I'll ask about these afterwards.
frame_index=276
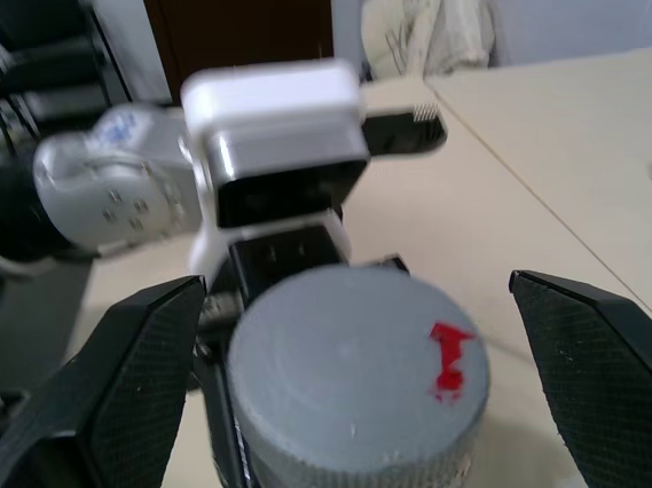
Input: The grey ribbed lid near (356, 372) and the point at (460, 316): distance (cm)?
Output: 2.4cm
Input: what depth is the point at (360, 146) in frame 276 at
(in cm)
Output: 11.3cm
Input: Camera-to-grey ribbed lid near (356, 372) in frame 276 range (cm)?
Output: 7.5cm
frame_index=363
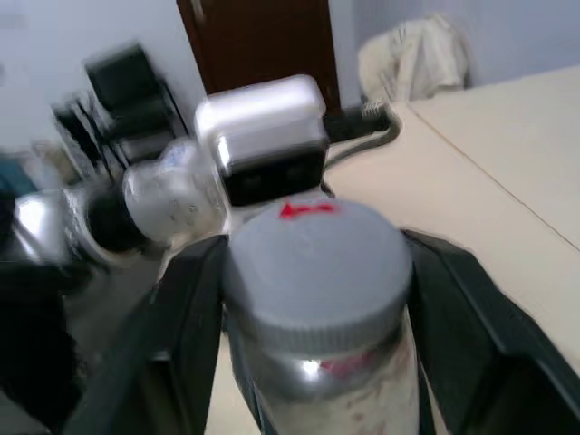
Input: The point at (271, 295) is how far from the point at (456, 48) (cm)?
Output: 118.2cm
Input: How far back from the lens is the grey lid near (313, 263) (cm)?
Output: 8.5cm
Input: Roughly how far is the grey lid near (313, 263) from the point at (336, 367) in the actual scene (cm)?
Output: 2.4cm
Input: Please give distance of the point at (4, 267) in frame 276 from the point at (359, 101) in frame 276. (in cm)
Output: 21.0cm
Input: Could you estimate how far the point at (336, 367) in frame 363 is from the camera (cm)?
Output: 7.9cm
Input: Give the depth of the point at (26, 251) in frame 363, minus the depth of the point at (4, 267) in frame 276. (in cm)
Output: 3.5cm
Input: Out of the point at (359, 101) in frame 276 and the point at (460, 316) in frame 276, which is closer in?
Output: the point at (460, 316) in frame 276
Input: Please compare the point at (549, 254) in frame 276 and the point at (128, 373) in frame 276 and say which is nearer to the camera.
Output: the point at (128, 373) in frame 276
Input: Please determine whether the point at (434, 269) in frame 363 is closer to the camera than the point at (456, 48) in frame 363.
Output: yes
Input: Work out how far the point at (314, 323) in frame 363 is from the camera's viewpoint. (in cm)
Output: 7.4cm
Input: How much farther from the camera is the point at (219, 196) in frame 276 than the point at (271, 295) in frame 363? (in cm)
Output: 3.3cm
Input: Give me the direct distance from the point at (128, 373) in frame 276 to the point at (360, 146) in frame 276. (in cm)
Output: 7.5cm
